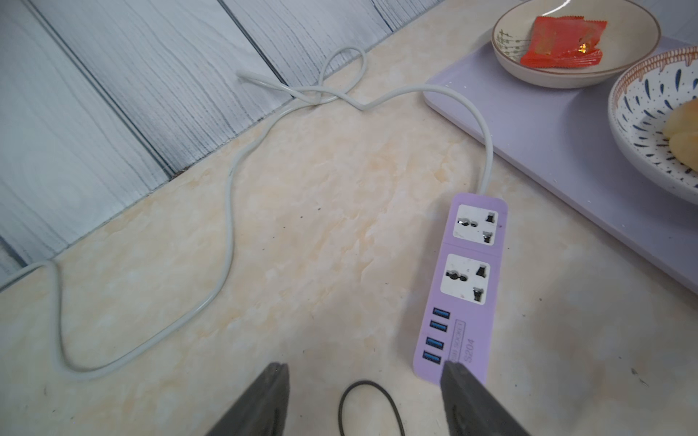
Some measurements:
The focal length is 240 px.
1. Tell me the distance between the camera and the lavender power strip at pixel [468, 287].
The scene depth at the lavender power strip at pixel [468, 287] is 18.2 centimeters.
2. Taking depth into account, what's the distance between the lavender power strip at pixel [468, 287] and the spot at [611, 314]?
As the crow flies, the lavender power strip at pixel [468, 287] to the spot at [611, 314] is 11.3 centimeters.
3. Along the viewing direction, how far away is the spot at [296, 359]?
Measured from the camera, the spot at [296, 359] is 20.9 centimeters away.
4. How far back from the lens is the spot at [163, 389]?
The spot at [163, 389] lies at roughly 21.6 centimeters from the camera.
5. For this image, determine the depth of the spot at [200, 213].
The depth of the spot at [200, 213] is 30.5 centimeters.
6. I'm trying to figure out how much farther back the spot at [505, 32] is than the spot at [106, 289]. Any idea?
Along the optical axis, the spot at [505, 32] is offset behind the spot at [106, 289] by 5.1 centimeters.
